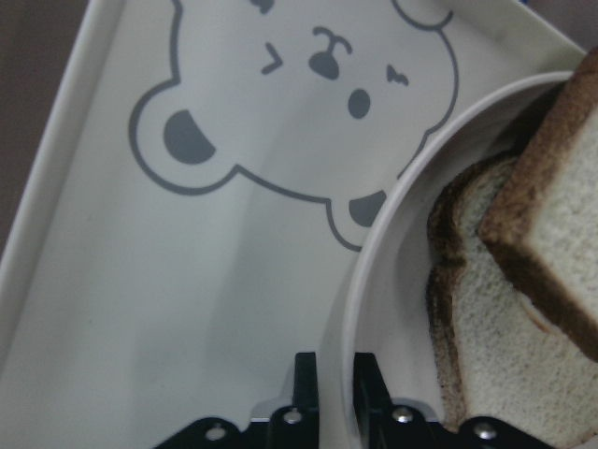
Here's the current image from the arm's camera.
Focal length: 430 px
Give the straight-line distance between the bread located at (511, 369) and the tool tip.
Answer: 8.1 cm away.
